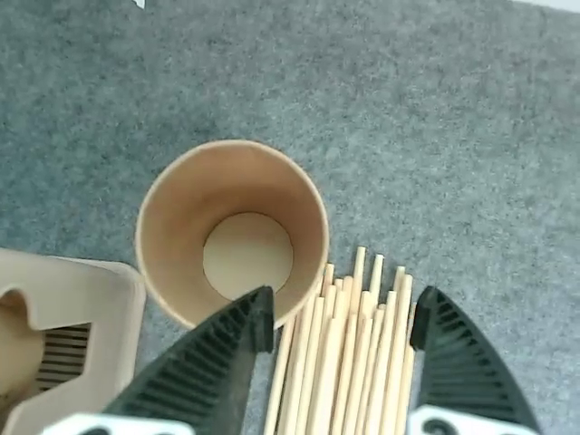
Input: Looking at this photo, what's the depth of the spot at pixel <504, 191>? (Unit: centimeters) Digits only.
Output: 25.8
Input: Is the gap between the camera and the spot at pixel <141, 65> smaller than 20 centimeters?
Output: no
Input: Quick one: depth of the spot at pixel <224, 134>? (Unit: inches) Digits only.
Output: 9.9
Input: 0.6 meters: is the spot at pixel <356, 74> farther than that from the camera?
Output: no
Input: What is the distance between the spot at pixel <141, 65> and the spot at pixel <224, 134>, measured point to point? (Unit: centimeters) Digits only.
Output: 6.8
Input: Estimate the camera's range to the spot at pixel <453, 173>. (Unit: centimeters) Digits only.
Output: 25.8
